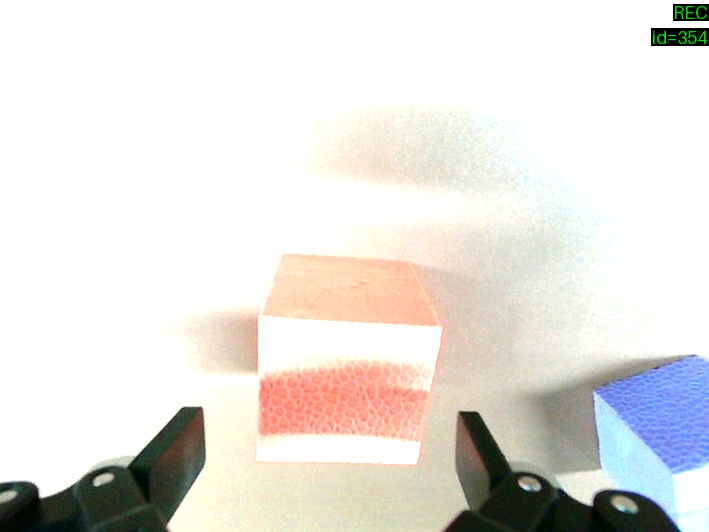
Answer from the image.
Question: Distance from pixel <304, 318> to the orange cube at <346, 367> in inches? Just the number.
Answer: 1

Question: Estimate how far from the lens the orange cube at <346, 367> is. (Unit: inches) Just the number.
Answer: 6

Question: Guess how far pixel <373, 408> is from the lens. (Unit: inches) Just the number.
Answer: 6

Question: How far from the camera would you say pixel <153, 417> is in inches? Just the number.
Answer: 9

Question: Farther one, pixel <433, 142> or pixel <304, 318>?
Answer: pixel <433, 142>

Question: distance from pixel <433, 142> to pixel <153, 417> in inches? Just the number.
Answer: 8

